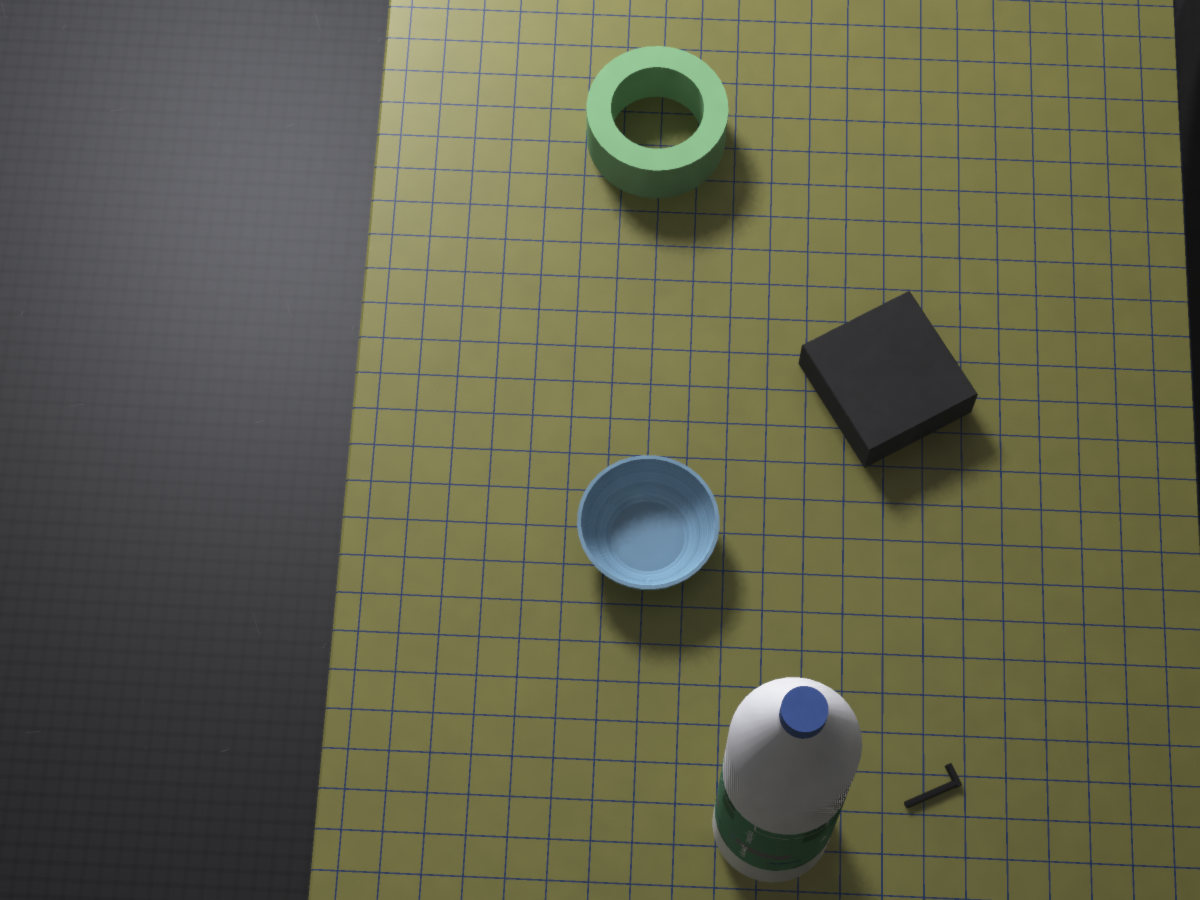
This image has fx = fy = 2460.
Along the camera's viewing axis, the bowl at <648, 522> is 1.91 m out.
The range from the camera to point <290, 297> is 2.69 m.
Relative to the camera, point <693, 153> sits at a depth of 1.98 m.
